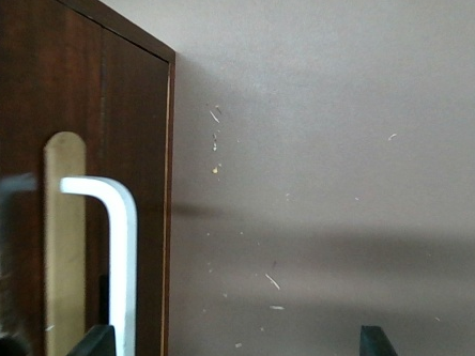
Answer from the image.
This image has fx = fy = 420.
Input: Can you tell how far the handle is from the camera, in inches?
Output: 6.9 in
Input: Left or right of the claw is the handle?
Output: left
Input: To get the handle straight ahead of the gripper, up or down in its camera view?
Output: up
